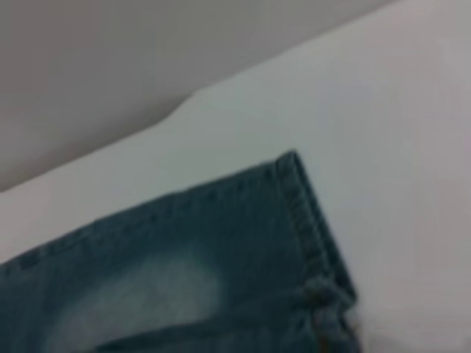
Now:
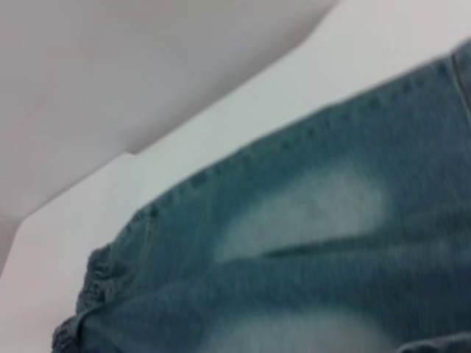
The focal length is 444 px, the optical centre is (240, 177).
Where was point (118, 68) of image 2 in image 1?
out of view
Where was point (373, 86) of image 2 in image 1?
[213, 180]
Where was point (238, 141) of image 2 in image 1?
[78, 216]
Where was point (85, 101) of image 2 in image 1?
out of view
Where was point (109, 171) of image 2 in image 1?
out of view
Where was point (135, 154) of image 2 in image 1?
out of view
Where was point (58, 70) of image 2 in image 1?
out of view
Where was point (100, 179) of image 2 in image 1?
out of view
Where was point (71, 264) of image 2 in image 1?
out of view
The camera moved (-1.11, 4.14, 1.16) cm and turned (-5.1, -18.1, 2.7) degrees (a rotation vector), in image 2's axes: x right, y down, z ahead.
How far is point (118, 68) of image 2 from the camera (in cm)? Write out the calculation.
In image 1: out of view, so can't triangulate
Estimated depth ~ 55.5 cm
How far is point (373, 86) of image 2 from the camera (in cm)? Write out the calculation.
In image 1: (213, 180)
Lens distortion: small
Corrected for the turn = (213, 180) rotated by (5.1, 18.1, -2.7) degrees = (355, 137)
Disparity in y = 137 - 86 = 51 px
Pixels from centre = 137 - 177 = -40 px
Depth = (focal length * move down - pixels from centre * move ahead) / disparity = (444 * 4.14 - (-40) * 1.16) / 51 = (1838.16 - (-46.4)) / 51 = 1884.56 / 51 = 37.0 cm
